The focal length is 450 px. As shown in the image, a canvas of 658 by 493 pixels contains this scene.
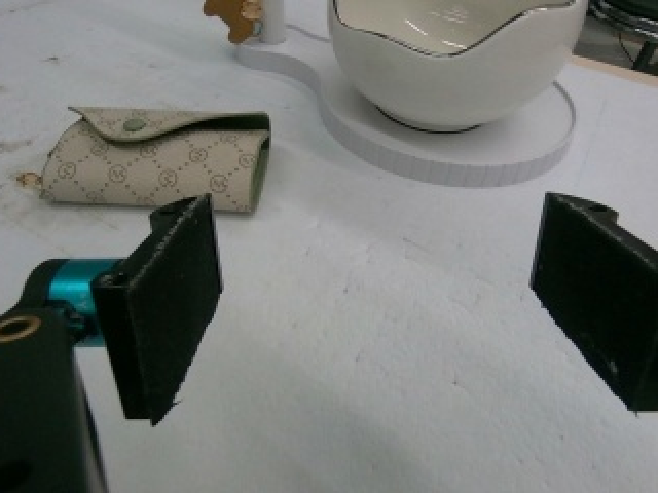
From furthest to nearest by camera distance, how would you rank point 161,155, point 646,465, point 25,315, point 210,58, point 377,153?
point 210,58, point 377,153, point 161,155, point 646,465, point 25,315

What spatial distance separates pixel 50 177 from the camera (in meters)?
0.212

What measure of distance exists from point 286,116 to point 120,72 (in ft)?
0.440

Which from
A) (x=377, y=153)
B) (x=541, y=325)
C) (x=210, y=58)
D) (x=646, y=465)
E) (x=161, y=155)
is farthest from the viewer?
(x=210, y=58)

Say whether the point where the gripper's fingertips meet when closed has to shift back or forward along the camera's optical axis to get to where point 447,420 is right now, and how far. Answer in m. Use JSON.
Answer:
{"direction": "forward", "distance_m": 0.045}

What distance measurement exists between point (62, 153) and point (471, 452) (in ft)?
0.723

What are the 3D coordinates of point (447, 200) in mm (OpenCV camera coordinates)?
(64, -25, 240)

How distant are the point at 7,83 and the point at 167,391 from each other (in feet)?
1.075

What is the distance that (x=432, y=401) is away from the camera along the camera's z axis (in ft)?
0.531

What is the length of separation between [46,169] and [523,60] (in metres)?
0.230

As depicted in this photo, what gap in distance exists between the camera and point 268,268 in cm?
20.3

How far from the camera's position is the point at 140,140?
0.219 meters

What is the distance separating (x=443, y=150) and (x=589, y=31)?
223.4 centimetres

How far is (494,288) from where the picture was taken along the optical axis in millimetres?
199

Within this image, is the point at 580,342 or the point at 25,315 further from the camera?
the point at 580,342

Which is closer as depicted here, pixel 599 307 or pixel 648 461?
pixel 599 307

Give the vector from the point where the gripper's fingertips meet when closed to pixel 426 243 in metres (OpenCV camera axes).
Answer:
(0.036, -0.008, 0.105)

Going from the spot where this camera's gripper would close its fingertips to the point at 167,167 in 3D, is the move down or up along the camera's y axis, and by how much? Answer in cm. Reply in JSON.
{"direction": "up", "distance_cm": 4.4}

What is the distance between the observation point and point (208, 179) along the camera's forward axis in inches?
8.33

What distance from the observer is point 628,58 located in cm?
177.4

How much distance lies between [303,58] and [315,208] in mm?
145

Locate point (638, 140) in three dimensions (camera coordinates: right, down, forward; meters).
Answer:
(0.205, -0.070, 0.288)

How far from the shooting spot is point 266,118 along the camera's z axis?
240 millimetres

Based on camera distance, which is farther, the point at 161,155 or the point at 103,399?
the point at 161,155

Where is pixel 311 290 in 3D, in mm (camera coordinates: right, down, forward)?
(-7, 19, 195)

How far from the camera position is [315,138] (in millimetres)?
275

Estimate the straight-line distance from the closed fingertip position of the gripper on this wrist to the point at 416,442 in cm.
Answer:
7.4
